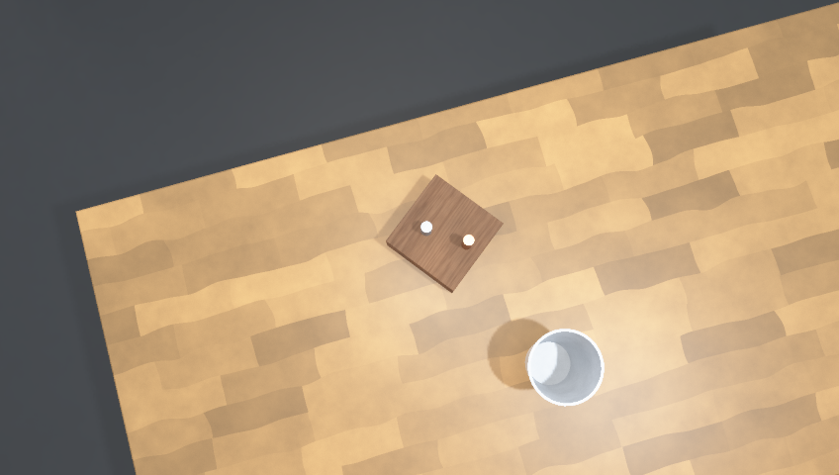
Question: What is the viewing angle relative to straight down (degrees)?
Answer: 7 deg

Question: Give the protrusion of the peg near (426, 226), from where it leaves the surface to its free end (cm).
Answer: 3.2 centimeters

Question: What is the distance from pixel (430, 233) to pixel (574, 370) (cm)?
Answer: 24.3 centimeters

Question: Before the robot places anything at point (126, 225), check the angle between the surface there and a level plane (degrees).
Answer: 0 deg

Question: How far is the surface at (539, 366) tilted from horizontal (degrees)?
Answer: 0 deg

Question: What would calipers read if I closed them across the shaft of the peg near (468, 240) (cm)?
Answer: 1.3 centimeters

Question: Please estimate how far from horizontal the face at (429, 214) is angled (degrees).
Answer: 0 deg

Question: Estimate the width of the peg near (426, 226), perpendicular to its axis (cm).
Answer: 1.3 centimeters

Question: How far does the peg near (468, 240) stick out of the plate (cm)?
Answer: 4.4 centimeters

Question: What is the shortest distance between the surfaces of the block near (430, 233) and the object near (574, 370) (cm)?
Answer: 11.3 centimeters

